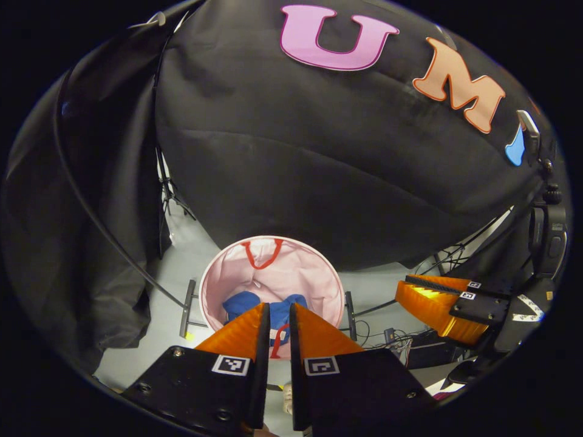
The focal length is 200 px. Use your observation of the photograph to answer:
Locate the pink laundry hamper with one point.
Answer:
(320, 270)

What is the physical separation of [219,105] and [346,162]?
15.89 inches

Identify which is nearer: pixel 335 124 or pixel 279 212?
pixel 335 124

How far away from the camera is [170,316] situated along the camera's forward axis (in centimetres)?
72.0

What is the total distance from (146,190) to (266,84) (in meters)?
0.563

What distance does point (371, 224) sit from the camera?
2.097ft

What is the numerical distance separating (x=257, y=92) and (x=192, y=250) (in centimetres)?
94.8

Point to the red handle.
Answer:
(261, 255)

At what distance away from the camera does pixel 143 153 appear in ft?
1.514

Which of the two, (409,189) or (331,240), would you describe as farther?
(331,240)

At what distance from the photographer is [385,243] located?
68.7 cm

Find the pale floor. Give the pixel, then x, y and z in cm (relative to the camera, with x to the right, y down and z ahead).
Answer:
(171, 255), at (-67.6, 23.3, 92.9)

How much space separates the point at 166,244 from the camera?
0.880 m

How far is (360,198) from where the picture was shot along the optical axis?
0.587 meters

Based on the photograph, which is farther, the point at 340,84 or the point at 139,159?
the point at 139,159

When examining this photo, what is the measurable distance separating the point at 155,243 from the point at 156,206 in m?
0.229

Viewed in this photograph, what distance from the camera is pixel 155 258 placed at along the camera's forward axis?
0.852 m

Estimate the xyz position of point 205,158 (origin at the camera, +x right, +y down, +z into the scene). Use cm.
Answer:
(-26.7, -21.5, 54.1)

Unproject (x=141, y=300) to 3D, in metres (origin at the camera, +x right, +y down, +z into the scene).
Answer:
(-0.757, 0.470, 0.678)

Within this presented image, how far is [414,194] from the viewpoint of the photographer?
531mm
